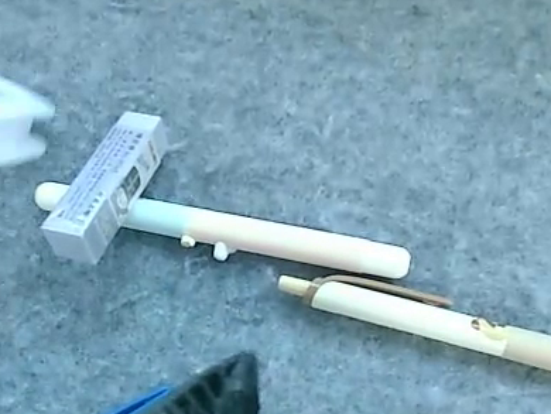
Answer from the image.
The clip pen near (485, 338): more than 20 inches from the lens or not? (yes/no) -> no
Please identify which of the capped pen near (260, 235) and the spot at pixel (349, 37) is nearest the camera. -> That's the capped pen near (260, 235).
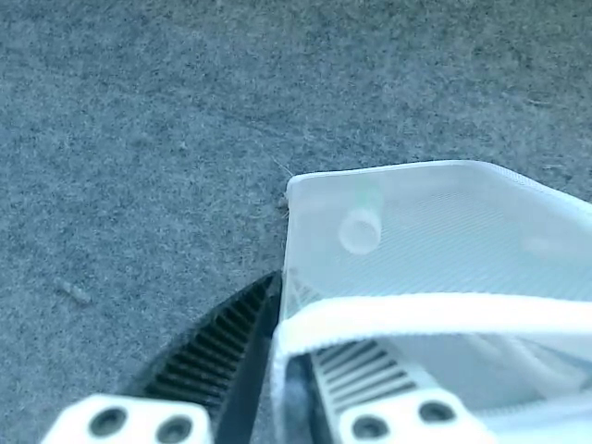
The spot at pixel (240, 377): more than 5 inches from the lens or not? (yes/no) -> no
